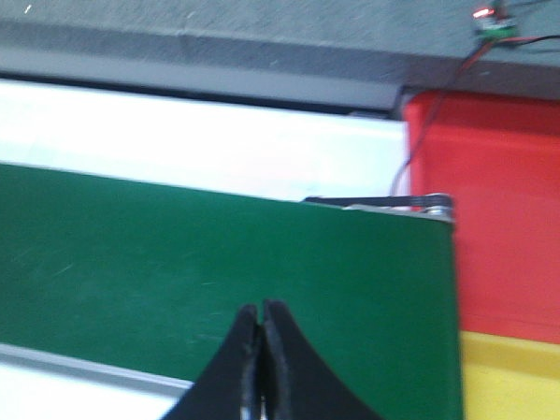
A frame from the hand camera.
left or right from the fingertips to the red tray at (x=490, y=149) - right
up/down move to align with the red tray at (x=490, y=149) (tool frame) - 1.3 inches down
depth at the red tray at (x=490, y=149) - 18.7 inches
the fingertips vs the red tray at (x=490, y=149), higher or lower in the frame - lower
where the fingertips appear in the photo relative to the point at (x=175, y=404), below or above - above
